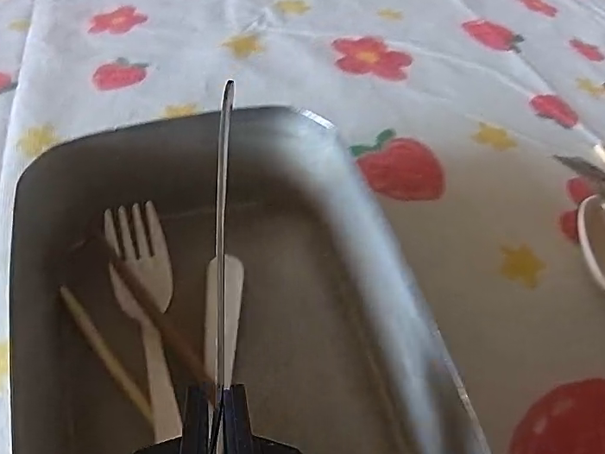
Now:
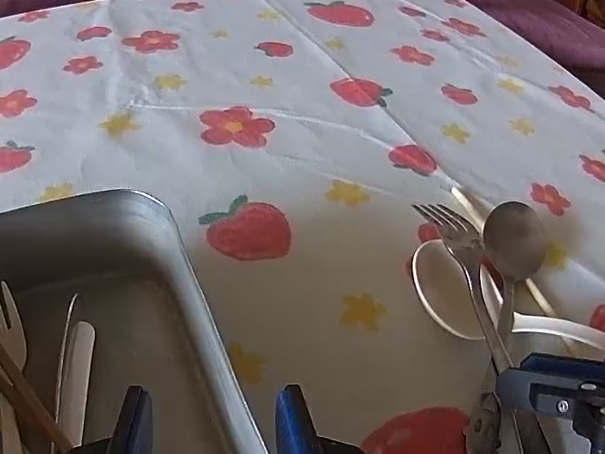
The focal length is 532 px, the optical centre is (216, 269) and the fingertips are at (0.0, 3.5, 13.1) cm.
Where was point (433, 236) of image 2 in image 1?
[588, 192]
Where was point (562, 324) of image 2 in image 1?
out of view
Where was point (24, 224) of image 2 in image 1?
[156, 140]
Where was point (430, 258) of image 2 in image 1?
[589, 214]
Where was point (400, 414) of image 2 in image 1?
[562, 383]
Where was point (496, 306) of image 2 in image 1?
out of view
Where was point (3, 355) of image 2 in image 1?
[138, 288]
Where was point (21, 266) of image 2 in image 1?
[149, 189]
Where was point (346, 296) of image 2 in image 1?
[504, 246]
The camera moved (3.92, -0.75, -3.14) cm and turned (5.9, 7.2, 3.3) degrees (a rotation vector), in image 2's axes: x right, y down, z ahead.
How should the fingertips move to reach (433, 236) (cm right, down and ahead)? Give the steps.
Match in image 1: (588, 192)
Lens distortion: too large to triangulate
Depth by eye ≈ 30.4 cm
Right of the camera ≈ 13.2 cm
Down from the camera ≈ -2.0 cm
Offset = (right, down, depth) − fingertips = (13.2, -2.0, 30.4) − (0.0, 3.5, 13.1) = (13.2, -5.5, 17.3) cm
Would the fingertips close on that exact spot? no
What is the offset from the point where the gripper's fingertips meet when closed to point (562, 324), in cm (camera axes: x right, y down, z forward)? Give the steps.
Match in image 1: out of view, so can't triangulate
Depth by eye ≈ 24.3 cm
Right of the camera ≈ 18.8 cm
Down from the camera ≈ 2.9 cm
Offset = (right, down, depth) − fingertips = (18.8, 2.9, 24.3) − (0.0, 3.5, 13.1) = (18.8, -0.6, 11.2) cm
Would the fingertips close on that exact spot? no
